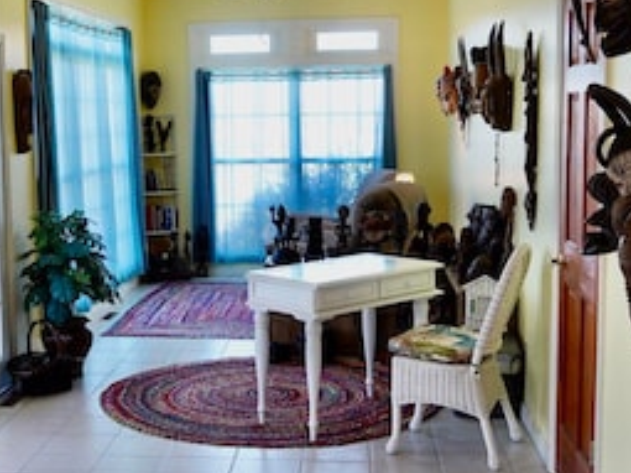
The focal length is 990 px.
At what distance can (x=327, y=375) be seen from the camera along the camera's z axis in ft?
18.9

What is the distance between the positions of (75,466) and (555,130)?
250 centimetres

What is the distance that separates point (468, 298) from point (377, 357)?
1.12m

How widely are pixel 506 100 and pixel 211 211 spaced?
4230mm

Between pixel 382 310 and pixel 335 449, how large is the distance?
1.61m

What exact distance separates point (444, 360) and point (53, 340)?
2295 millimetres

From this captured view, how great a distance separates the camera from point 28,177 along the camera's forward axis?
5.60 m

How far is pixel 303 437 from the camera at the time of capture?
4.68m

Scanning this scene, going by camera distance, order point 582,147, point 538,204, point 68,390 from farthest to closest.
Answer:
point 68,390 → point 538,204 → point 582,147

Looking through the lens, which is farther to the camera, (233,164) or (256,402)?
(233,164)

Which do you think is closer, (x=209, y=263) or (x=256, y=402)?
(x=256, y=402)

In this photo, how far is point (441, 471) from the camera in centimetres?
429

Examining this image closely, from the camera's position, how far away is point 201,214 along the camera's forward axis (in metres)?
8.98

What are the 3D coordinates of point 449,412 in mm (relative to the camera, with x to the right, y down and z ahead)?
(676, 905, 5185)

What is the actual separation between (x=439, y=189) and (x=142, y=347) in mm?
3546

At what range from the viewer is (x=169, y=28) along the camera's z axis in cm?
888

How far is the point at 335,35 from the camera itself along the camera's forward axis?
347 inches

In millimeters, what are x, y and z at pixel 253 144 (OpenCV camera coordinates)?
(-571, -828, 8928)

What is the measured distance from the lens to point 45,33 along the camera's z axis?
5.83 metres

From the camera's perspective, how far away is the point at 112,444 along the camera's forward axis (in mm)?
4580

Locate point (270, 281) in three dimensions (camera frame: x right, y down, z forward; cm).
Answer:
(-21, 21, 463)

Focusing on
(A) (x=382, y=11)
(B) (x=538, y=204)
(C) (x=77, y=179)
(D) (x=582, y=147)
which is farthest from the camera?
(A) (x=382, y=11)

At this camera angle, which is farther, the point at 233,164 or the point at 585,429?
the point at 233,164
